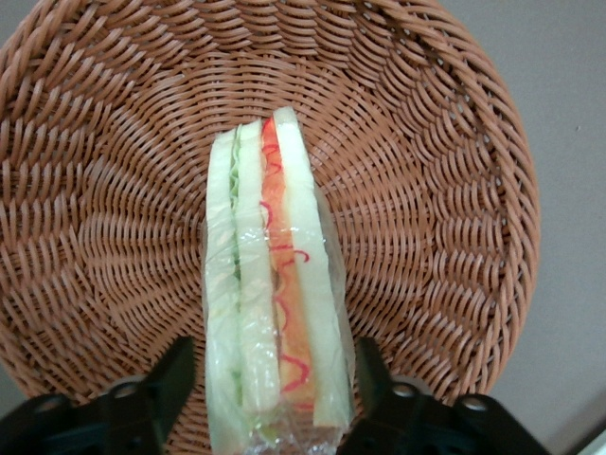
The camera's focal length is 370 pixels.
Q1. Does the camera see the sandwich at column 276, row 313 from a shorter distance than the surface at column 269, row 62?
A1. yes

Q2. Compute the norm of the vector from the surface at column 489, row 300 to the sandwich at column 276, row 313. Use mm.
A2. Around 118 mm, point to point.

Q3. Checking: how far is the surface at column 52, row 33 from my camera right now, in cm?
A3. Estimated at 17 cm.

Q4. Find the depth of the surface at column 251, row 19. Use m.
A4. It's roughly 0.19 m from the lens.

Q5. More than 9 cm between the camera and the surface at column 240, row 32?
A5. yes

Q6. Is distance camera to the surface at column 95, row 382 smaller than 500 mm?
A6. yes

